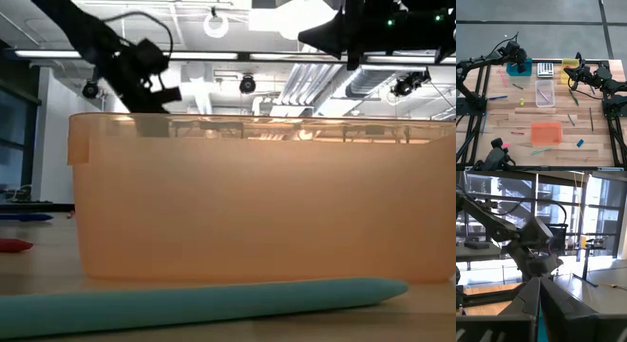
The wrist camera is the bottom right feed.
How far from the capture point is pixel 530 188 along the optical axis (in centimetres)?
349.5

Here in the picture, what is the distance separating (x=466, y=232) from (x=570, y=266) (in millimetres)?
2414

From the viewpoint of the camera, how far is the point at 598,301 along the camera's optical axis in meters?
2.485

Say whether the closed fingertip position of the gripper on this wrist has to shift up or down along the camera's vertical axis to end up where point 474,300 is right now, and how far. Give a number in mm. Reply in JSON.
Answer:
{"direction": "down", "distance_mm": 167}

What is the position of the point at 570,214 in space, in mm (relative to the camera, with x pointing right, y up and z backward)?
(743, 1100, -4068)

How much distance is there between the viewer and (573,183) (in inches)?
153.23

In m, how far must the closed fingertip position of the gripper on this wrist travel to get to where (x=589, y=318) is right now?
0.069

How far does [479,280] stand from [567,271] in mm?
1927

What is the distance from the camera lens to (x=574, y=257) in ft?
12.429

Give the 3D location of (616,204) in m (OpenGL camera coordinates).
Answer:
(2.121, 1.488, -4.600)

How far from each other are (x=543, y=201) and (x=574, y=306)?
3.774 metres

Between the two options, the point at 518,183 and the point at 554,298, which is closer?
the point at 554,298

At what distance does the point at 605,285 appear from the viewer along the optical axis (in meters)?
3.120

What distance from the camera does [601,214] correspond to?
4.480 metres

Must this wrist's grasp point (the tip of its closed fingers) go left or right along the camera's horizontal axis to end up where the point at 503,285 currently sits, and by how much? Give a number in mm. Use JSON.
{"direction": "left", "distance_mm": 203}

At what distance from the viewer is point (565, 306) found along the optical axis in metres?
0.066

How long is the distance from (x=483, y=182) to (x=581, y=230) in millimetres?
2687

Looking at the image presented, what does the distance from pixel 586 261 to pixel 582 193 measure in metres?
1.922

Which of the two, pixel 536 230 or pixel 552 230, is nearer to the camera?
pixel 536 230

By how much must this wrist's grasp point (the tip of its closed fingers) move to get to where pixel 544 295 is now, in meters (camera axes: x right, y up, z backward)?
(0.002, -0.003, 0.024)

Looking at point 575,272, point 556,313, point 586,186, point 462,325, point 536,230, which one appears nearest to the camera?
point 462,325

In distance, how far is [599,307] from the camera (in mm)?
2332

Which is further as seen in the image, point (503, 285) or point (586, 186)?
point (586, 186)

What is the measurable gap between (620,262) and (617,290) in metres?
2.250

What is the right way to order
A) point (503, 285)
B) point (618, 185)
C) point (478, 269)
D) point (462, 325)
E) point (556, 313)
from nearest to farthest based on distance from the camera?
point (462, 325), point (556, 313), point (503, 285), point (478, 269), point (618, 185)

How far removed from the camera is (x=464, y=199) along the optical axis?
462mm

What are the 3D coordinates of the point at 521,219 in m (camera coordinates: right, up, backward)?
(-0.467, 0.872, -3.573)
